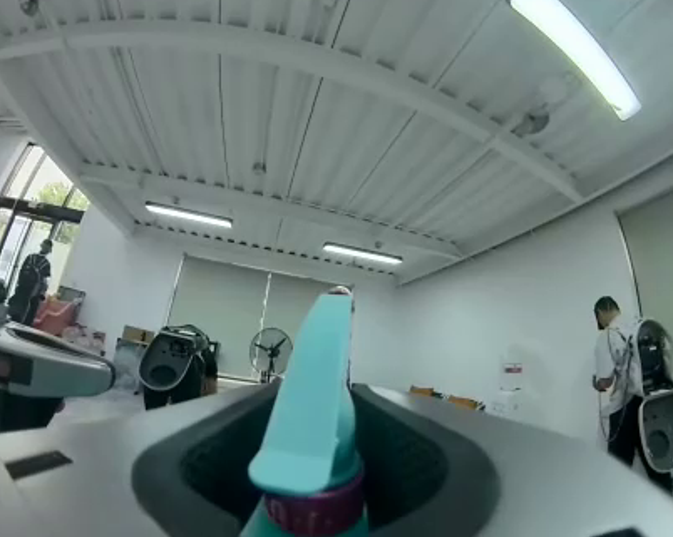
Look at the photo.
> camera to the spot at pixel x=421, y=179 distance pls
roughly 7.7 feet
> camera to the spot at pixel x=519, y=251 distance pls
roughly 9.0 feet
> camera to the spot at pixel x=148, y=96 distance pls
roughly 4.9 feet
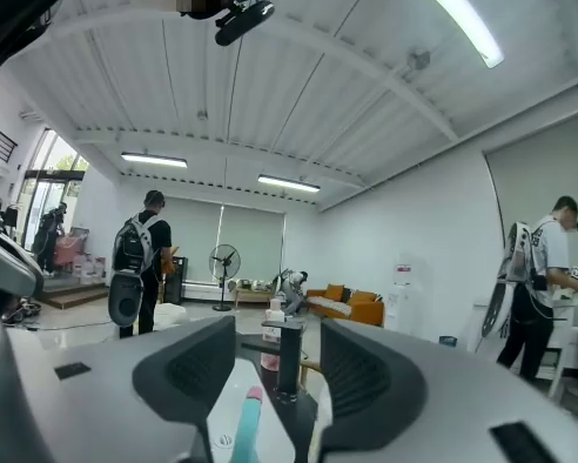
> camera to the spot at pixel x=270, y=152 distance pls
roughly 8.8 feet
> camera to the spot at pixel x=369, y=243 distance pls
roughly 10.4 feet
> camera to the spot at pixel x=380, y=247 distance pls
roughly 9.6 feet
